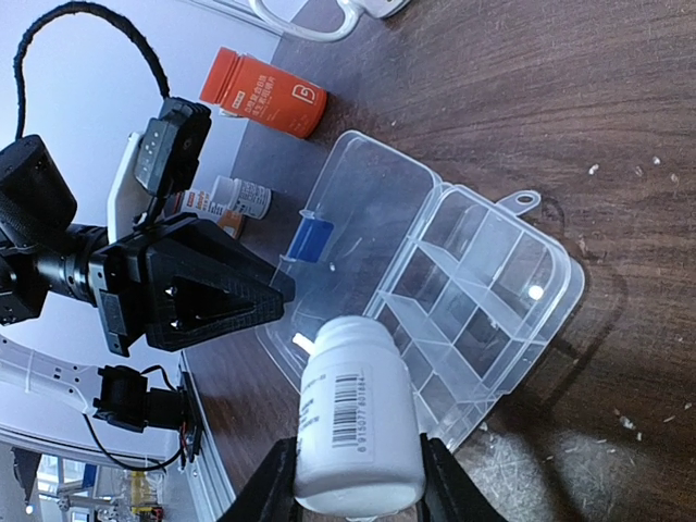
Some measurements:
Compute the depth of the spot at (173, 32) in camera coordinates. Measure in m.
~0.618 m
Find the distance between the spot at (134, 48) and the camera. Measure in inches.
~22.9 in
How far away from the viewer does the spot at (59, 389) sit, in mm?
~361 mm
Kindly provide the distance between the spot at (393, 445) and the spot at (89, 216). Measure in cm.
~72.7 cm
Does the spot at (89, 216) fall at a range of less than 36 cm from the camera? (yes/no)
No
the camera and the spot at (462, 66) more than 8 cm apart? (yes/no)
Yes
